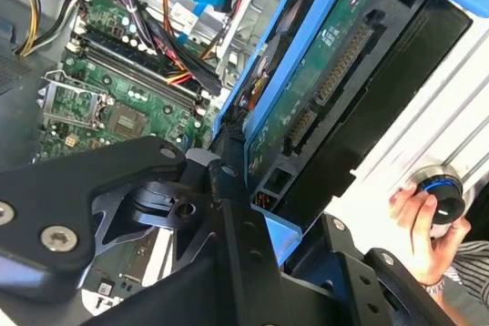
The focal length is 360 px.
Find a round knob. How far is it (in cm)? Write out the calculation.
Location: (437, 180)
Opposite edges: (428, 167), (456, 219)
Size in the image = sqrt((456 - 428)**2 + (219 - 167)**2) = 59 px
True size ~ 7.4 cm
Depth = focal length * true size / size in the image = 360 * 7.4 / 59 = 45.2 cm
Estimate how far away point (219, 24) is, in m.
0.389
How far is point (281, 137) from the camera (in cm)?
11.6
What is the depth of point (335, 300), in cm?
8.9
